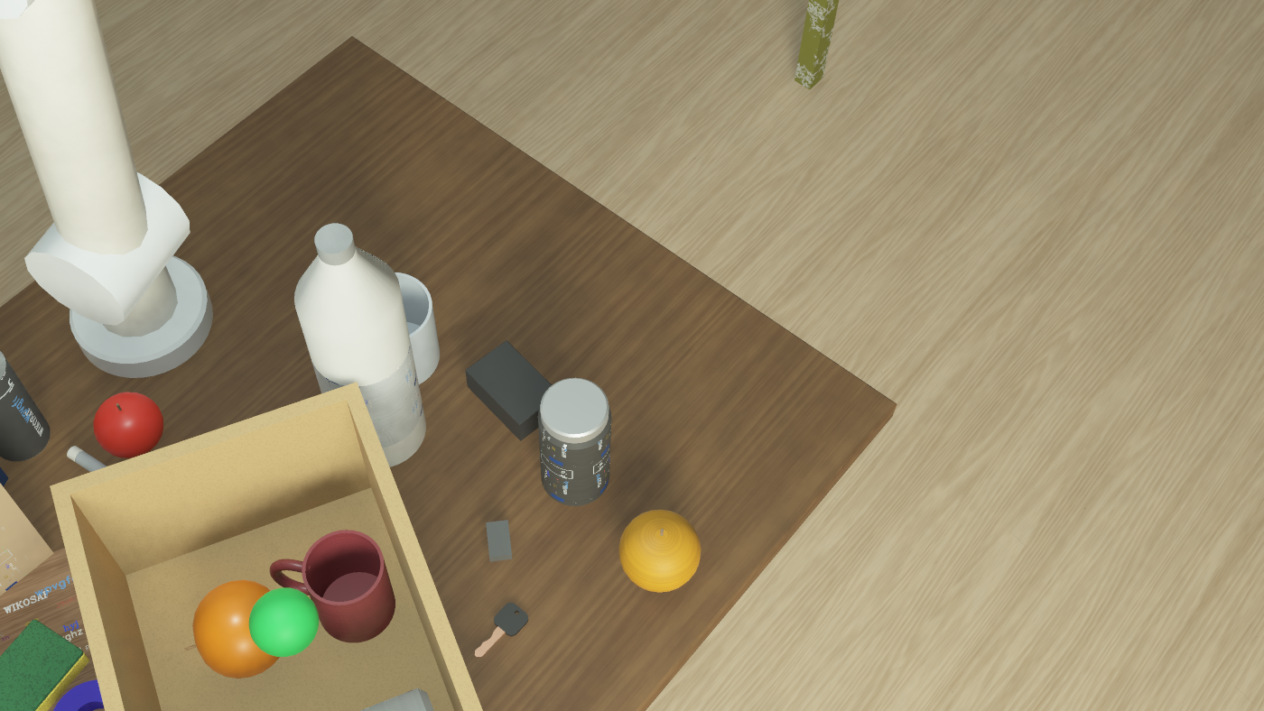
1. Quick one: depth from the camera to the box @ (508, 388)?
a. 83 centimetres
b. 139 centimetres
b. 139 centimetres
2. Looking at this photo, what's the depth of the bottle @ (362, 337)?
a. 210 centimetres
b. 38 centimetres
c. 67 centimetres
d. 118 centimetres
d. 118 centimetres
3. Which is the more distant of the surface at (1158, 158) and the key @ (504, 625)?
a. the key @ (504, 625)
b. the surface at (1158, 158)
b. the surface at (1158, 158)
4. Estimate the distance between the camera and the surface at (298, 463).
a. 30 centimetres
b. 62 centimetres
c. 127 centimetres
c. 127 centimetres
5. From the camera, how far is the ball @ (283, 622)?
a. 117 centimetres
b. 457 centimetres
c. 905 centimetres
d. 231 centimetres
a. 117 centimetres
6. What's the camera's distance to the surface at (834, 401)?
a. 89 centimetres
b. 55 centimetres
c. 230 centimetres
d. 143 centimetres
d. 143 centimetres
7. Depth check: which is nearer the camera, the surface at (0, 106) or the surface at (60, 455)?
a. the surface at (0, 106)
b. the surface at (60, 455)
b. the surface at (60, 455)
